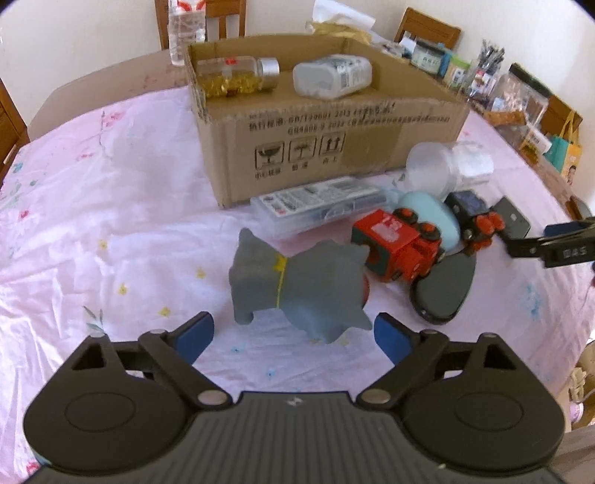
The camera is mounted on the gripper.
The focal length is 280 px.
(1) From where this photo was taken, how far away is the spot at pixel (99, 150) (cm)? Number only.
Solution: 23.1
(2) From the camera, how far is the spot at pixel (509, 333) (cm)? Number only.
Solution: 16.6
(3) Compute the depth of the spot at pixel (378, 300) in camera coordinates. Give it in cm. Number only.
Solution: 17.4
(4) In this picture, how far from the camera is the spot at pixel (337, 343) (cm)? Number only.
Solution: 15.7
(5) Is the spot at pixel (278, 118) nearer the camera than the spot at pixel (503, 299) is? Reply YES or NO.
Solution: YES
